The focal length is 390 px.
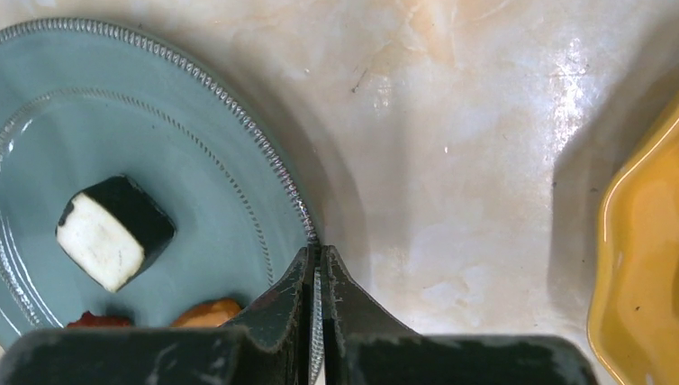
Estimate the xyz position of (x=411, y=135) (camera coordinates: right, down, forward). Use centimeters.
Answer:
(2.7, -2.1, 14.9)

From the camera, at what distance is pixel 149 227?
171 millimetres

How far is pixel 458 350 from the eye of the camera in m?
0.033

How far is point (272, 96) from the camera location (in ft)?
0.519

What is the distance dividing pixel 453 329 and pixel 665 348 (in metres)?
0.073

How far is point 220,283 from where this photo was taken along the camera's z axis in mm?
185

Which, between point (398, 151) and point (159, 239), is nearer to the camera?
point (398, 151)

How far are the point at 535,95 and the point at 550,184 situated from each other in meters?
0.032

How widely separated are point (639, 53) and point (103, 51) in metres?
0.193

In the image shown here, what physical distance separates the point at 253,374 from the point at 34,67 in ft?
0.644

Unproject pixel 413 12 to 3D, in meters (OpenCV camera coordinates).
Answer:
(0.026, -0.063, 0.136)

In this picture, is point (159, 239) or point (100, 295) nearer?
point (159, 239)

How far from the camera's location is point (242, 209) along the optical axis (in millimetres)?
167

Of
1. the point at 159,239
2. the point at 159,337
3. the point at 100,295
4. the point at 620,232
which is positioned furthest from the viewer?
the point at 100,295

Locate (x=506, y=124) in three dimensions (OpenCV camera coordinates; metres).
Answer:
(0.059, -0.024, 0.139)

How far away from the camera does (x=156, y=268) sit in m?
0.194

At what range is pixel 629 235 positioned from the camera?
12.8 cm

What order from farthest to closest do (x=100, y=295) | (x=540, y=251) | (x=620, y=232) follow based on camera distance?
(x=100, y=295) → (x=540, y=251) → (x=620, y=232)

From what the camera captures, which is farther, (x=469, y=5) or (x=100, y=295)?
(x=100, y=295)

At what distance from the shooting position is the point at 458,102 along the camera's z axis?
5.56 inches

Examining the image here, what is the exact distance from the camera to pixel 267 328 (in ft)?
0.240

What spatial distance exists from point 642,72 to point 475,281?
9.1 centimetres

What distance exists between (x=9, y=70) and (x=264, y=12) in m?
0.123
